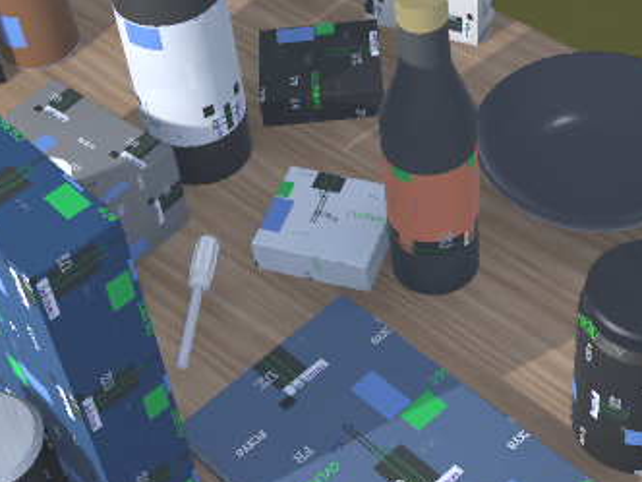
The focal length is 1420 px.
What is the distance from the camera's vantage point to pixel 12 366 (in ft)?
2.578

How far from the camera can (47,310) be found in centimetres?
65.6

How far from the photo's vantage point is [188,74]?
3.139 ft

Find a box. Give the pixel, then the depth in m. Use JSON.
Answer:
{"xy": [320, 72], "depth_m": 1.062}

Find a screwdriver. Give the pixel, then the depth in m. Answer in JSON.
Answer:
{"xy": [198, 283], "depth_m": 0.957}

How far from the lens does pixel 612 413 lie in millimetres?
800

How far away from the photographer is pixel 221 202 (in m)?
1.023

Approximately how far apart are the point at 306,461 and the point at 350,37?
371 mm

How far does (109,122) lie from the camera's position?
98.0cm

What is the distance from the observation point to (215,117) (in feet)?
3.258

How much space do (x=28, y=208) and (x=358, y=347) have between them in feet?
0.988

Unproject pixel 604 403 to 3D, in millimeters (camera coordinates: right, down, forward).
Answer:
(159, 91, 799)

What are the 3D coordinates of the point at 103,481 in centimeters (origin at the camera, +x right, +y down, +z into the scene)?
(-11.9, 13.1, 77.2)

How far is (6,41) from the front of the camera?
1.117 meters
